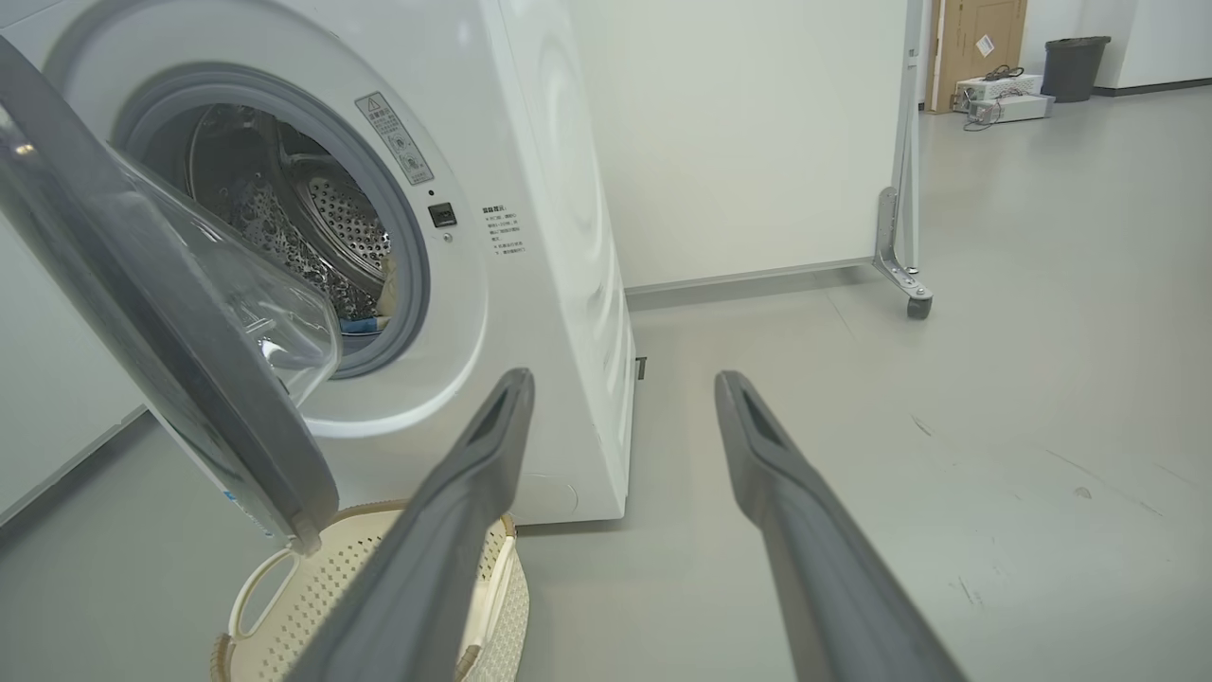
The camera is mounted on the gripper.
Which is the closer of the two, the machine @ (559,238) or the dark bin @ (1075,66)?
machine
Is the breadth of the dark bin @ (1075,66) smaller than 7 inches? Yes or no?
no
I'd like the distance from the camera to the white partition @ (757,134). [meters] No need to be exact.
0.87
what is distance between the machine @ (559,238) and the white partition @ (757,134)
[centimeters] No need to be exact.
62
